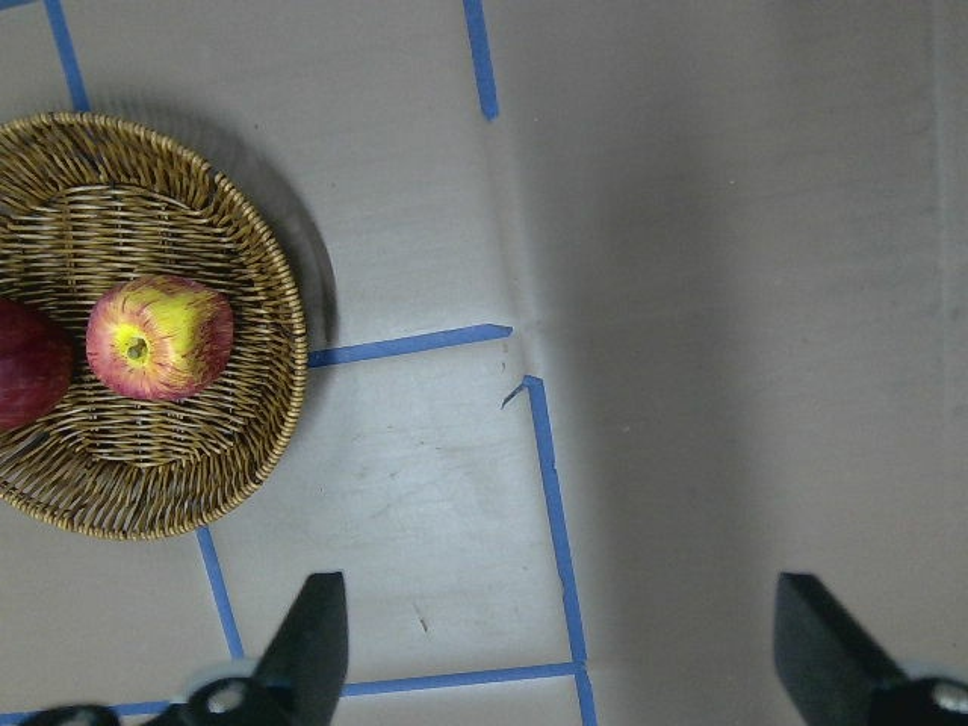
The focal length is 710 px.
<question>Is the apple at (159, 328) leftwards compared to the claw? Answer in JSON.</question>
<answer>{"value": true}</answer>
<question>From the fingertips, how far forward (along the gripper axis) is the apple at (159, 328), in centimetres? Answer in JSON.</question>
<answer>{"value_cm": 20.5}</answer>
